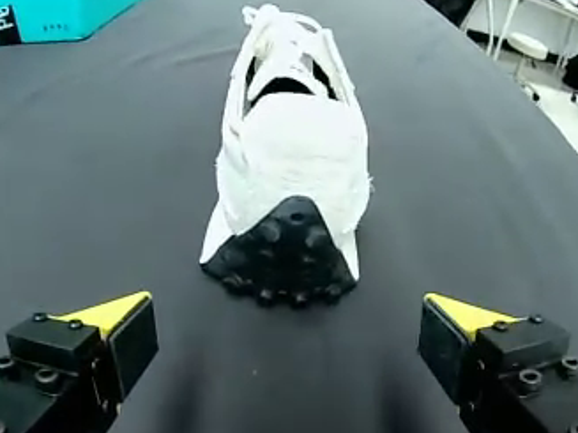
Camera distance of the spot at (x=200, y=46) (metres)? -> about 0.448 metres
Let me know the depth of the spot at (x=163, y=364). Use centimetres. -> about 17.4 centimetres
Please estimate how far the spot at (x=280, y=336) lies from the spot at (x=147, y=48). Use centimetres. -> about 41.8 centimetres
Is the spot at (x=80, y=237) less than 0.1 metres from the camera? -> no
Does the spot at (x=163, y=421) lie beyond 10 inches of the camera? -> no
